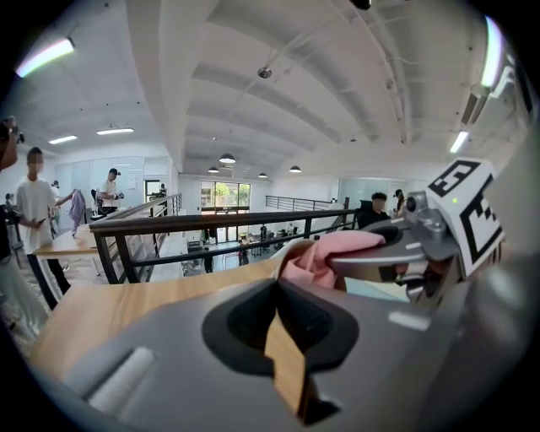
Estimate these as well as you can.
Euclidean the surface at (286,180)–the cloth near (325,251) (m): 7.77
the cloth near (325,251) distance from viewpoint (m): 0.13
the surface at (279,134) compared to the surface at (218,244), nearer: surface at (279,134)
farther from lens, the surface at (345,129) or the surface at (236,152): surface at (236,152)
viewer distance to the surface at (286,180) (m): 7.54
